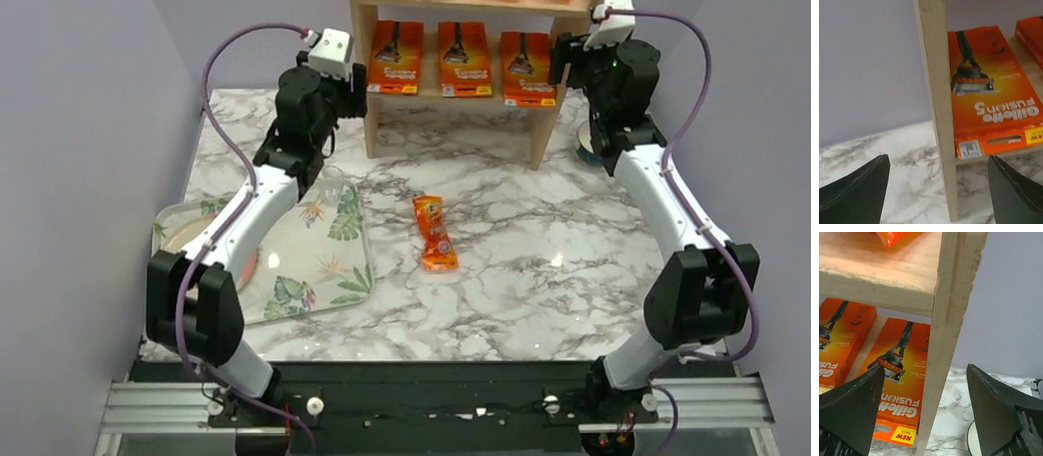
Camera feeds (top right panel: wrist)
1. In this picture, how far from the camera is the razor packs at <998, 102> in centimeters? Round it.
Approximately 27 centimetres.
